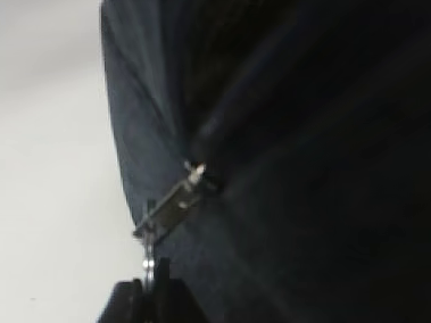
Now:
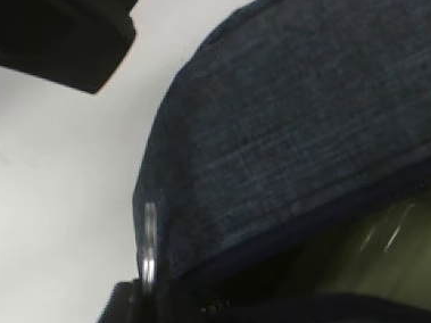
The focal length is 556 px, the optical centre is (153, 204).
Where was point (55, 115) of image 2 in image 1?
out of view
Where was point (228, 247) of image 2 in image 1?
moved
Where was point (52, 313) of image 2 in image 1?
out of view
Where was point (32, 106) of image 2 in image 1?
out of view
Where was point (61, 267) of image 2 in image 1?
out of view
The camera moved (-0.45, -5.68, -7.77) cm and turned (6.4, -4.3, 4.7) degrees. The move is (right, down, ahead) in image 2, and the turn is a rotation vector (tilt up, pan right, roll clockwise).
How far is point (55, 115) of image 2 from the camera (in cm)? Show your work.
Match in image 1: out of view, so can't triangulate
Depth by eye ≈ 37.6 cm
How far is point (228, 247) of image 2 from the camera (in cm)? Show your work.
Match in image 1: it moved, so can't triangulate
Depth by eye ≈ 12.5 cm
